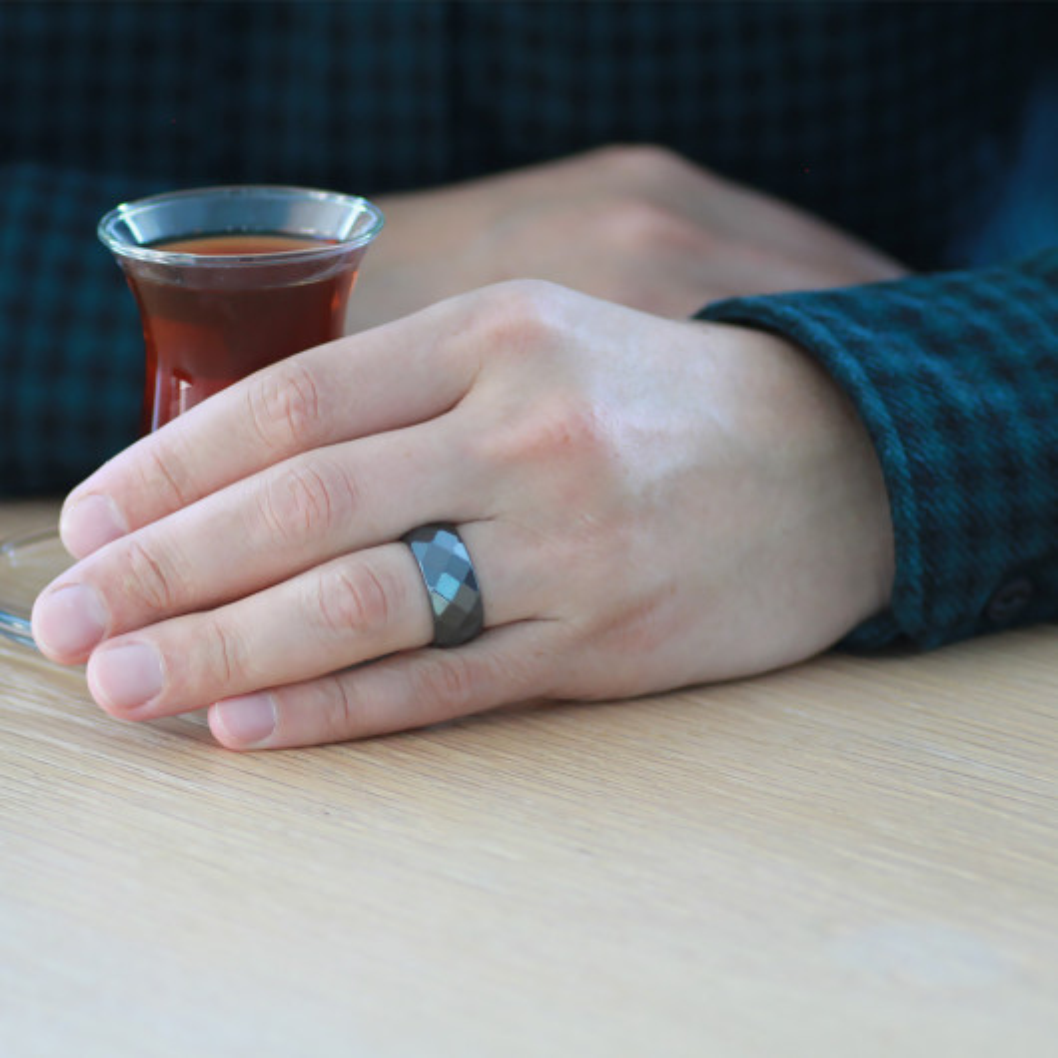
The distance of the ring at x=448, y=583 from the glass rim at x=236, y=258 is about 72 mm.
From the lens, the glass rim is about 413 mm away.
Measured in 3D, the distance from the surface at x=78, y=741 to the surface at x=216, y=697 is 28 mm.
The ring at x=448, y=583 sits 423 mm from the camera.
